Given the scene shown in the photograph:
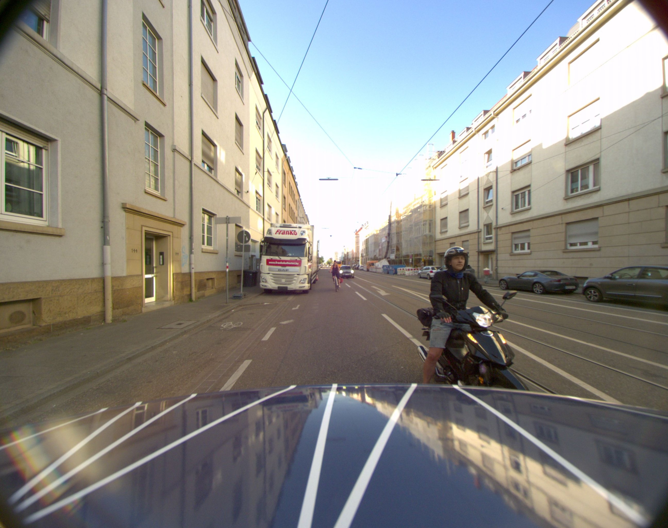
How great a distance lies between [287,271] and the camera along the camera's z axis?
11.4 m

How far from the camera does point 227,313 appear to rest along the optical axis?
7702 mm

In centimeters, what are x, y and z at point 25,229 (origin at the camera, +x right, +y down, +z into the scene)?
(-566, -69, 429)

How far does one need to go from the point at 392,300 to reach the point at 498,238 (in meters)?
15.2

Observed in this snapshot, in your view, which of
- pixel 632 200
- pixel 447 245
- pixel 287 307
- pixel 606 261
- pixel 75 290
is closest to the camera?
pixel 75 290

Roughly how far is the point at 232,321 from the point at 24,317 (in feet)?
12.3

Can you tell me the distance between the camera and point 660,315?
25.5 ft

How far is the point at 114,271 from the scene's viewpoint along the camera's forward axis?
5.86 meters

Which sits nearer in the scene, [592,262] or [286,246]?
[286,246]

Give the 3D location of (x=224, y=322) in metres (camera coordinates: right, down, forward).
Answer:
(-3.20, 1.62, 6.79)

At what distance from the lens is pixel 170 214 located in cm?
808

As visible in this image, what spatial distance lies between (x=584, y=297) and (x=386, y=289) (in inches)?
352

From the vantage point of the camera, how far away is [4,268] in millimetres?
3854

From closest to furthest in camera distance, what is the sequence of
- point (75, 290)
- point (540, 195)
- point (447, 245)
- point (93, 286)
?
point (75, 290) < point (93, 286) < point (540, 195) < point (447, 245)

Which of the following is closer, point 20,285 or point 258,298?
point 20,285

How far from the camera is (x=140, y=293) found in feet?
21.9

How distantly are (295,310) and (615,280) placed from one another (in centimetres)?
1226

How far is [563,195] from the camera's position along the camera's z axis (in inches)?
573

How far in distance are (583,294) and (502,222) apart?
36.5 ft

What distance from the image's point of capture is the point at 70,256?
191 inches

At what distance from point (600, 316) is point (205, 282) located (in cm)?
1439

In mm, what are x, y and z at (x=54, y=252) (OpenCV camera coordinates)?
(-5475, -276, 4570)

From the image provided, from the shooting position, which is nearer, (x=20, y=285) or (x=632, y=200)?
(x=20, y=285)
